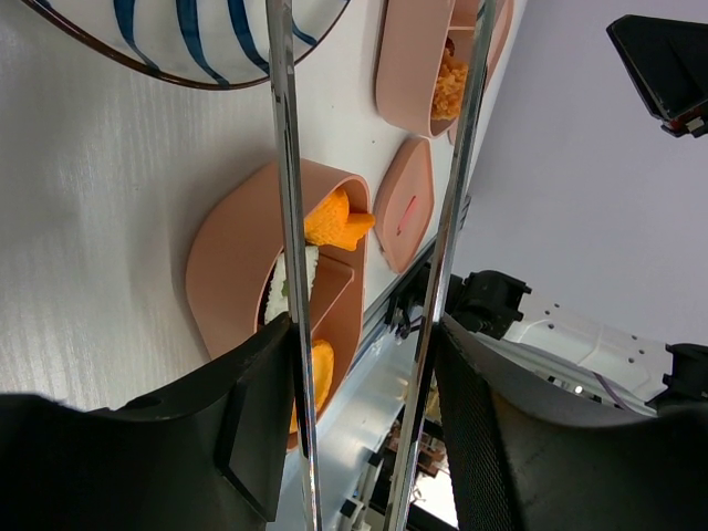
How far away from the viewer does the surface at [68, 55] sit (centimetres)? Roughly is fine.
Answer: roughly 11 centimetres
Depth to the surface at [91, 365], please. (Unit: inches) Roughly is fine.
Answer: roughly 6 inches
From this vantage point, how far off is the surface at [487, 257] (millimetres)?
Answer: roughly 926 millimetres
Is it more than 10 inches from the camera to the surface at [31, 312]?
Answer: no
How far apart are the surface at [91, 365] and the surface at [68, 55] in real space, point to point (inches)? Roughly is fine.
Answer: roughly 4 inches
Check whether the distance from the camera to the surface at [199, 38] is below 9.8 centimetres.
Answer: no
